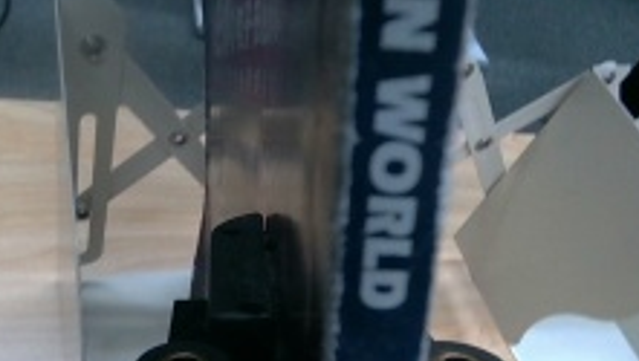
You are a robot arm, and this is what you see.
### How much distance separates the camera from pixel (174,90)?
141.3 cm

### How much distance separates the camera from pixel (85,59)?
21.7 cm

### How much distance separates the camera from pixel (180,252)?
34.6 cm

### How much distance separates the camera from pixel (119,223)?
34.5 cm

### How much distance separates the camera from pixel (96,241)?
29.7 cm

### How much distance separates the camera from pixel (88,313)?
30.3 cm

